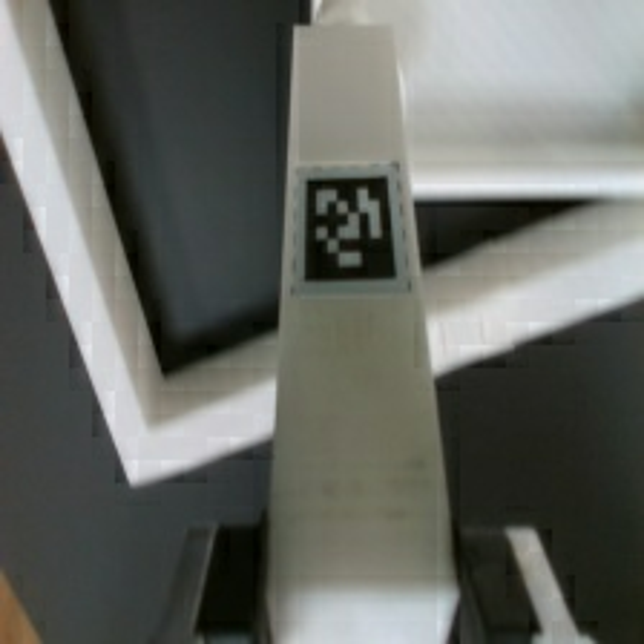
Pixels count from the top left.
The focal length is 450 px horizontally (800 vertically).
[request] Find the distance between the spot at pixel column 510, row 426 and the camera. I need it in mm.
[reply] Approximately 305 millimetres.
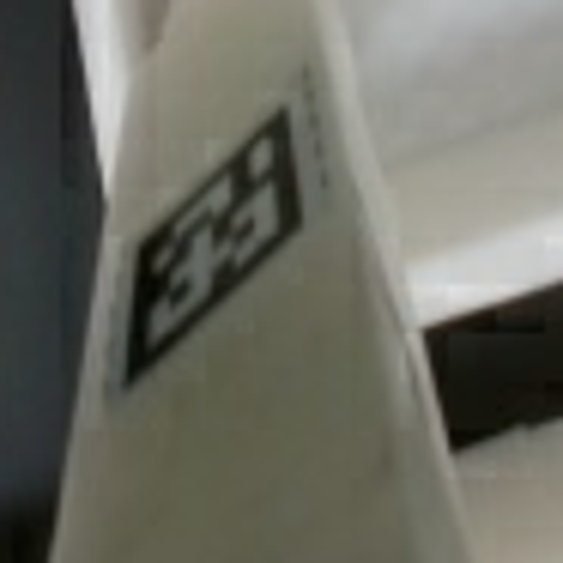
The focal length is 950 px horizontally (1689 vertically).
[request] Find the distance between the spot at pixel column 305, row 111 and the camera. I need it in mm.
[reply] Approximately 108 millimetres.
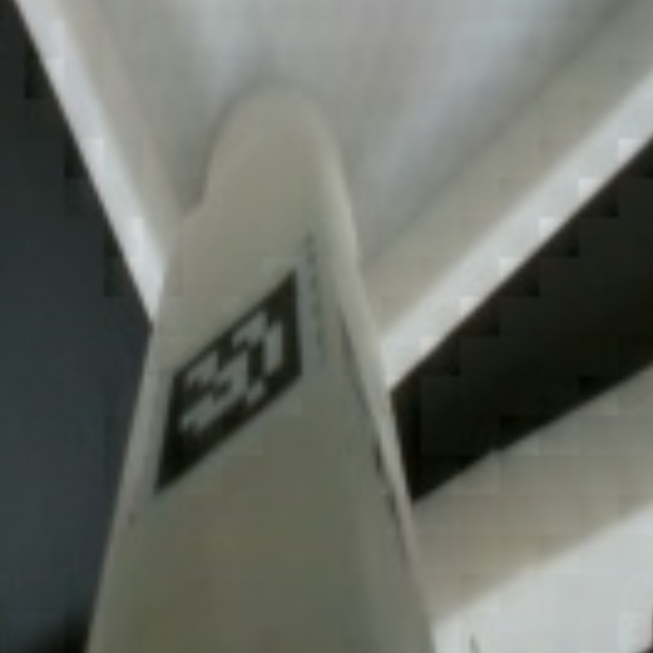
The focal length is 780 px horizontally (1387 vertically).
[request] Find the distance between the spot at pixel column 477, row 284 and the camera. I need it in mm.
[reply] Approximately 164 millimetres.
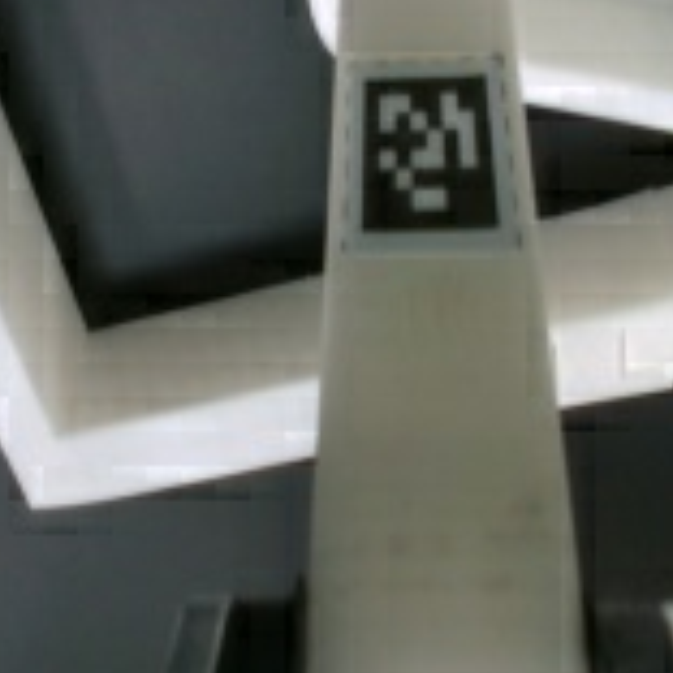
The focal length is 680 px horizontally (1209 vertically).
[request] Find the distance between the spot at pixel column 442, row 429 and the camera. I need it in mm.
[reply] Approximately 79 millimetres.
